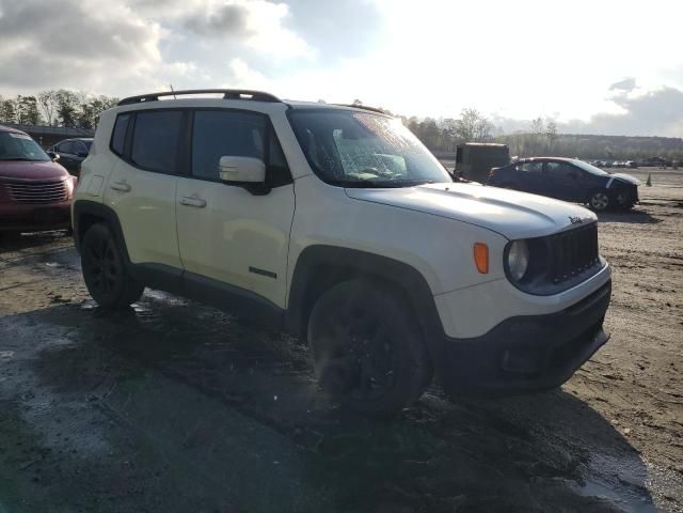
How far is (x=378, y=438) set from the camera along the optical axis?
3152 mm

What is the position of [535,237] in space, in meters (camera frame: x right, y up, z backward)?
(1.03, 0.10, -2.88)

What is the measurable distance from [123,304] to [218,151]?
203cm

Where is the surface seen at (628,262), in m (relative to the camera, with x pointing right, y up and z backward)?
(4.37, -0.09, -8.31)

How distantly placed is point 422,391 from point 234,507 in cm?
121

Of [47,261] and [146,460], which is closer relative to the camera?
[146,460]

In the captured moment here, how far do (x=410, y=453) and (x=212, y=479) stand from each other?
3.49 ft

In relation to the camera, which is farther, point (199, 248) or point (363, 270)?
point (199, 248)

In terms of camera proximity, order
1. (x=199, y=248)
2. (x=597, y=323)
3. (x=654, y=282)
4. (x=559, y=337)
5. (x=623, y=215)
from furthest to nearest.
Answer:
1. (x=623, y=215)
2. (x=654, y=282)
3. (x=199, y=248)
4. (x=597, y=323)
5. (x=559, y=337)

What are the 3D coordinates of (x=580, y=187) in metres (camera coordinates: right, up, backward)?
(6.64, 1.92, -15.17)

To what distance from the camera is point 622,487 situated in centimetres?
279

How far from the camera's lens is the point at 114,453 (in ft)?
9.57

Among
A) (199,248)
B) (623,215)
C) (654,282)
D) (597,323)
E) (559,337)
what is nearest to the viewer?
(559,337)

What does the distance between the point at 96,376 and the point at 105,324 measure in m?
1.23

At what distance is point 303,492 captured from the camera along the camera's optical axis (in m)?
2.64

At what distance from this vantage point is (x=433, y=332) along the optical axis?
2.91 metres

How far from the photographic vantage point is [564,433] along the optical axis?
10.9 ft

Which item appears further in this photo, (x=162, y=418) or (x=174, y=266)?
(x=174, y=266)

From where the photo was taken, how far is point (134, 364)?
13.3ft

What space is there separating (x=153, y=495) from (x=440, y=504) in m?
1.36

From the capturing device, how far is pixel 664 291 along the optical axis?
6641mm

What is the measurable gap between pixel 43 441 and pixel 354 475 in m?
1.74

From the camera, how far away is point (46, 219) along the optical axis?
8.54 metres
